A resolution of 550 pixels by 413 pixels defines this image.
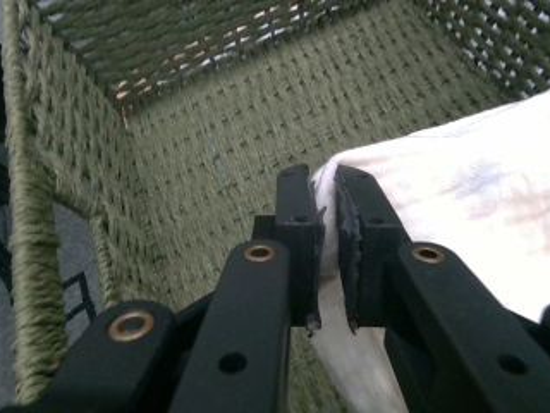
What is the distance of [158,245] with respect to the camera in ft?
0.809

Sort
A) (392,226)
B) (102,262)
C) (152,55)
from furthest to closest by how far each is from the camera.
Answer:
(152,55) > (102,262) > (392,226)

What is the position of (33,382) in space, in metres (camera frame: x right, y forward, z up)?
(-0.067, 0.108, -0.049)

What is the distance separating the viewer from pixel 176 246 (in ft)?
0.799

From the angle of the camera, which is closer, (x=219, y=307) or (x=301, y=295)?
(x=219, y=307)

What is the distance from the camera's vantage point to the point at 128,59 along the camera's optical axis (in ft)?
0.911

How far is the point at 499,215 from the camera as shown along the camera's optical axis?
12.2 cm

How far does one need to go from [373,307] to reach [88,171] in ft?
0.567

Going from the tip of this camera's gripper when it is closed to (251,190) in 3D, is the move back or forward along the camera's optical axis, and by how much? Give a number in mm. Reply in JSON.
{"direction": "forward", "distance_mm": 138}

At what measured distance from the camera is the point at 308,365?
0.195 meters

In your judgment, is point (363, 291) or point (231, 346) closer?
point (231, 346)

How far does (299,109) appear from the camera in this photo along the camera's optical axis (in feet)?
0.885

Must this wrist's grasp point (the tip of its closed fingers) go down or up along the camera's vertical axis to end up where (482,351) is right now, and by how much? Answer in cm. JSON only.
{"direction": "down", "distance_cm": 1.8}

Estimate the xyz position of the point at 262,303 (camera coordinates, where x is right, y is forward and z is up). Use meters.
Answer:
(-0.002, 0.063, -0.016)

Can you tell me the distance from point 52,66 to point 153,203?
99 mm

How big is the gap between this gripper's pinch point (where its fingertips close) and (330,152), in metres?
0.144

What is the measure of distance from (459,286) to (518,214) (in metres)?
0.076

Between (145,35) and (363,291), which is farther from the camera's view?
(145,35)

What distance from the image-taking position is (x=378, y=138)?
244 millimetres

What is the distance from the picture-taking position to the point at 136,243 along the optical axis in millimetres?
219

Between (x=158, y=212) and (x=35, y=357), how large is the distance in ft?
0.498

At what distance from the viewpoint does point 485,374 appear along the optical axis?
0.155 feet

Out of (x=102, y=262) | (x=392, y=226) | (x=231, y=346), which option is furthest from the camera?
(x=102, y=262)

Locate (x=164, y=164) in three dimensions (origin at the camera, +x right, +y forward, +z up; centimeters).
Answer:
(-8.0, 27.6, 3.1)

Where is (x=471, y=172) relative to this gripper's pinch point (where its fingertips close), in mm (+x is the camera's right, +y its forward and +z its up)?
(52, 16, 14)

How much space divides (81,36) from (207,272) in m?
0.176

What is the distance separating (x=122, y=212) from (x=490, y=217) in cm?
18.9
